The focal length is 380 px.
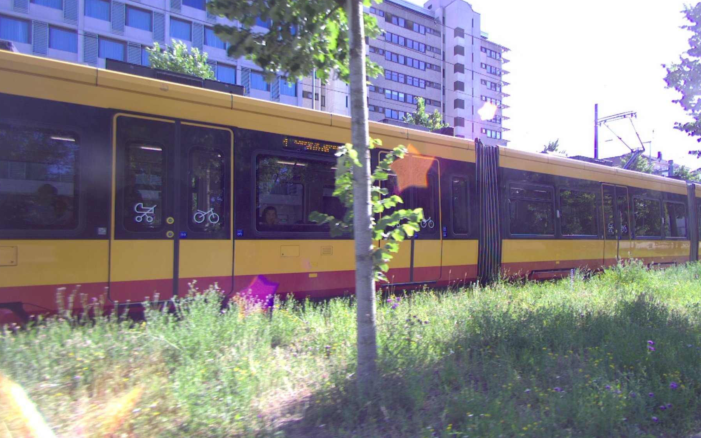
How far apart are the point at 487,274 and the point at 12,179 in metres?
8.12

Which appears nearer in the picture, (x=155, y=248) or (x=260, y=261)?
(x=155, y=248)

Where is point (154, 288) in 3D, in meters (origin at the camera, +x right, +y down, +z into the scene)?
(-2.59, 0.88, 5.04)

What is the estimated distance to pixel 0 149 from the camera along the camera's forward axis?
4309 mm

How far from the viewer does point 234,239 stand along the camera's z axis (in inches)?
222

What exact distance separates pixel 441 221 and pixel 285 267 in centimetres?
342

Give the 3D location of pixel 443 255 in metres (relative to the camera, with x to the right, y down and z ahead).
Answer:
(1.89, 0.71, 7.74)

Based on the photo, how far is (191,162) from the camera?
17.4 feet

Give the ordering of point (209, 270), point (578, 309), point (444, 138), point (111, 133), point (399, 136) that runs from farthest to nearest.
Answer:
point (444, 138) > point (399, 136) > point (578, 309) > point (209, 270) > point (111, 133)

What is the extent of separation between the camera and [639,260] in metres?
10.1

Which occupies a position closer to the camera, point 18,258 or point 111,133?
point 18,258

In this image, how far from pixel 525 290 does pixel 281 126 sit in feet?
19.6

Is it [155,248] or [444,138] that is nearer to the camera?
[155,248]

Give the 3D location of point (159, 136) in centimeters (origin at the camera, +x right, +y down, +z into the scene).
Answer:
(-255, -106, 514)

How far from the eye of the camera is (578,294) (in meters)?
7.00

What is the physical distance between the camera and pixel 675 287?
814 cm

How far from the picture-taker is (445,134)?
799 centimetres

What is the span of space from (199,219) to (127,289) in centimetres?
124

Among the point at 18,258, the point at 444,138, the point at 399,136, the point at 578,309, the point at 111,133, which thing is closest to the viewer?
the point at 18,258

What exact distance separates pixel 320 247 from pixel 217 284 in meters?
1.71

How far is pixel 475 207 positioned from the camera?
333 inches

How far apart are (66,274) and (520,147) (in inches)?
359

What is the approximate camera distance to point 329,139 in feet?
21.3
